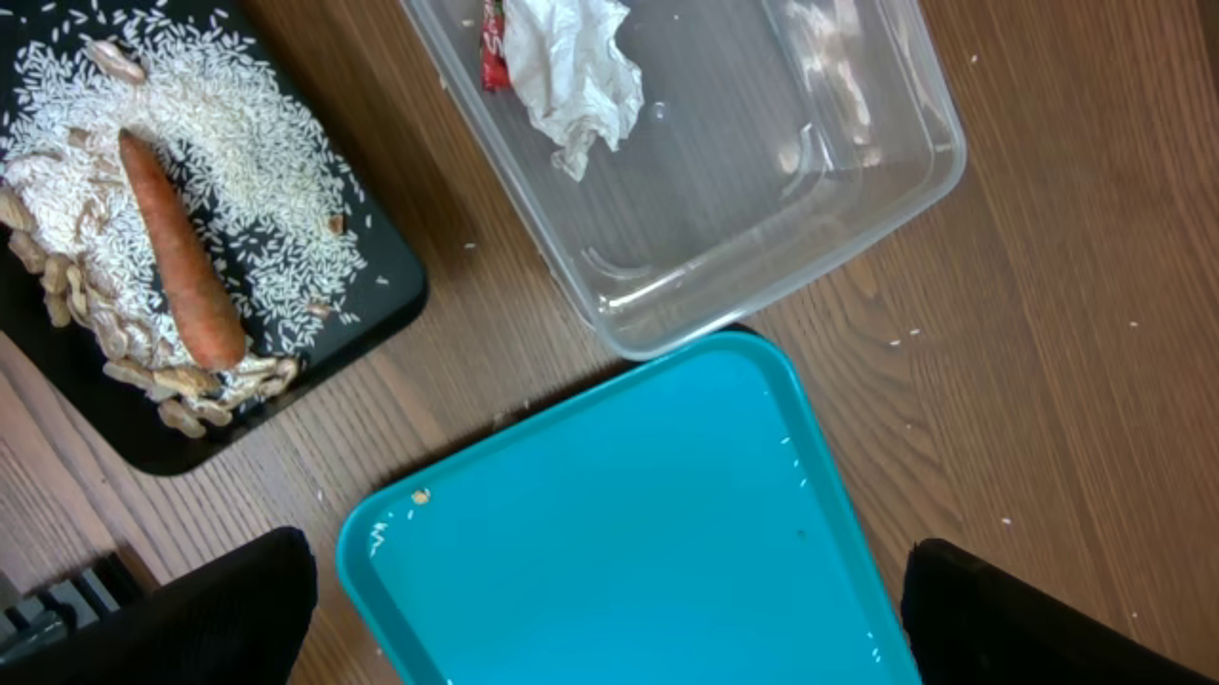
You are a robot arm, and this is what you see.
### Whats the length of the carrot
About 0.122 metres, I think.

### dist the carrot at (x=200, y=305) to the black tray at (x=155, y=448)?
0.091 metres or so.

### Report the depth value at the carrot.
Roughly 0.311 metres from the viewpoint.

